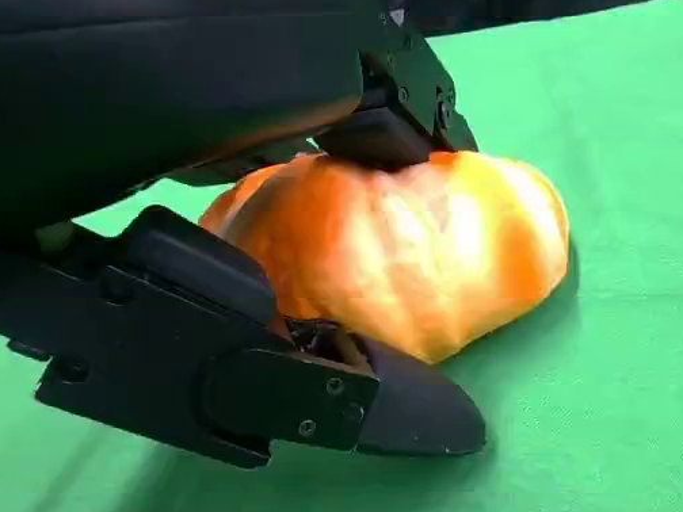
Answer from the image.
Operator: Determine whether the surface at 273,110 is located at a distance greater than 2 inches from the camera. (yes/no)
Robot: yes
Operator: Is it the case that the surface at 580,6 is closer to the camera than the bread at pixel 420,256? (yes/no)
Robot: no
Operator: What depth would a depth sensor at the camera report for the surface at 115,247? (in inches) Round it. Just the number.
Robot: 3
